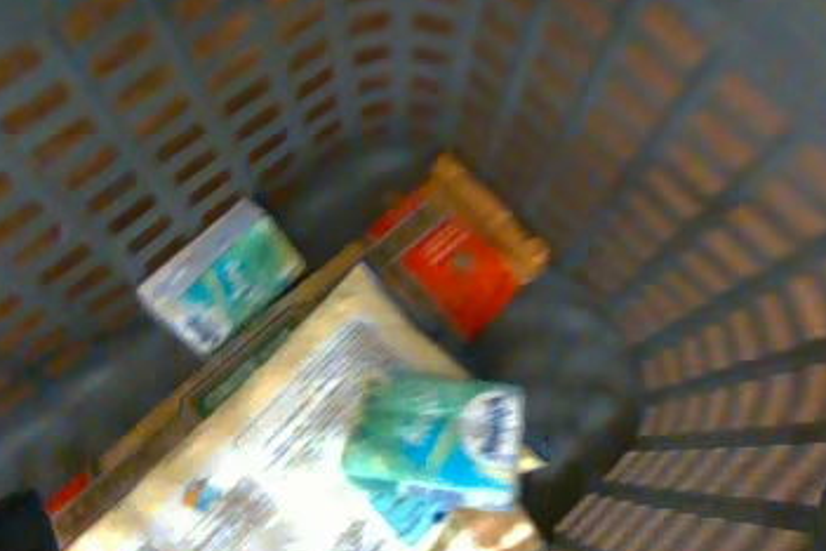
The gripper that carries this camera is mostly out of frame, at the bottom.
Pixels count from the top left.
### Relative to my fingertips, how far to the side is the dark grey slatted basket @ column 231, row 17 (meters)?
Left: 0.081 meters

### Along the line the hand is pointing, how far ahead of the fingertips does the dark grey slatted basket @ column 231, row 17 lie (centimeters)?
Around 23.9 centimeters

